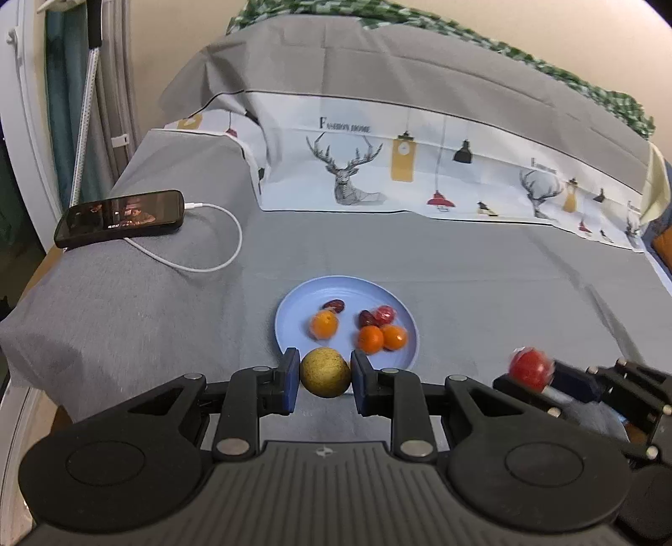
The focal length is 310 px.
[request] Can you tell how far pixel x=455, y=388 is from the camera (cm)? Roughly is fine. Reply in plain English.
[reply] Roughly 9 centimeters.
[request] Looking at this photo, what's the depth of the yellow-brown round fruit at x=326, y=373 (cm)? Roughly is fine. Reply in plain English.
[reply] Roughly 12 centimeters.
[request] Which is further off, the deer-print pillowcase at x=378, y=168 or the pale blue plate at x=294, y=311? Reply in plain English.
[reply] Looks like the deer-print pillowcase.
[request] What's the distance to the phone at x=120, y=219 from the camera position (cm)? Roughly is fine. Reply in plain English.
[reply] 29 centimeters from the camera.
[request] Pixel x=513, y=351 is how far from the camera (cm)? Roughly is fine. Reply in plain English.
[reply] About 43 centimeters.
